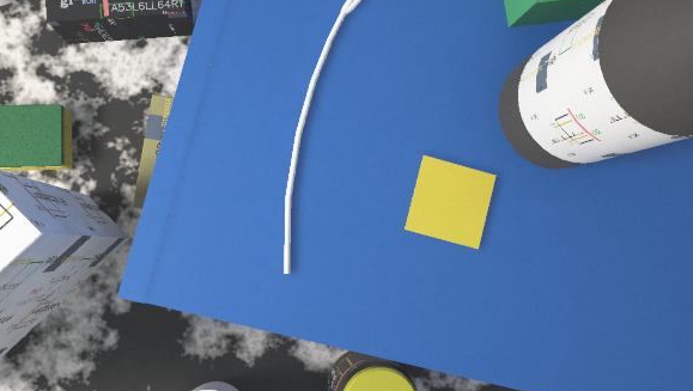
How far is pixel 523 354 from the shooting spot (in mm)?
474

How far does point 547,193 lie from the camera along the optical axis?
48.2cm

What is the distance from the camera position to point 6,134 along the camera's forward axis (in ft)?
2.29

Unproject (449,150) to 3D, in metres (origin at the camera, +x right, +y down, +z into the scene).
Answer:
(0.064, -0.028, 0.477)

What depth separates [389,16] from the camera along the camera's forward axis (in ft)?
1.57

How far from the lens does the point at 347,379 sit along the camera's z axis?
0.65m

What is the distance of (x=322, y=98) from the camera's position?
472 mm

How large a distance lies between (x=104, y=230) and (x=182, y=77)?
0.24 m

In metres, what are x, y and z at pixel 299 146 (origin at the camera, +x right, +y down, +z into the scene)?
(-0.028, -0.030, 0.468)

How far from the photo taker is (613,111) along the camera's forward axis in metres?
0.34

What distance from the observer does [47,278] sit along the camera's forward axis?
0.58 m

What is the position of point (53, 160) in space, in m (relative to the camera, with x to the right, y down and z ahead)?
(-0.262, -0.031, 0.700)

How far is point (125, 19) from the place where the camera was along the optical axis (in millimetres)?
685
